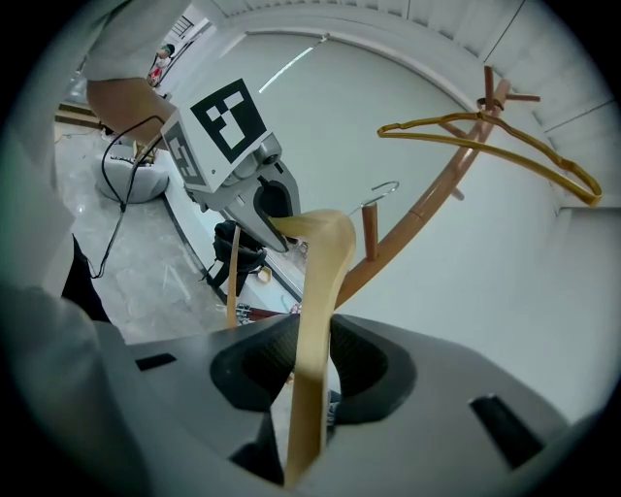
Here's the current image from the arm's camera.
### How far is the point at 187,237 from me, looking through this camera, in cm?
116 centimeters

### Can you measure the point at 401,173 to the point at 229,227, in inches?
46 inches

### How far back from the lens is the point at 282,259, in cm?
147 centimeters

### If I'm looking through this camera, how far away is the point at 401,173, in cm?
81 centimeters

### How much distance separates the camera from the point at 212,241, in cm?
105 centimeters

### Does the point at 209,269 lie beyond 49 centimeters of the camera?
yes

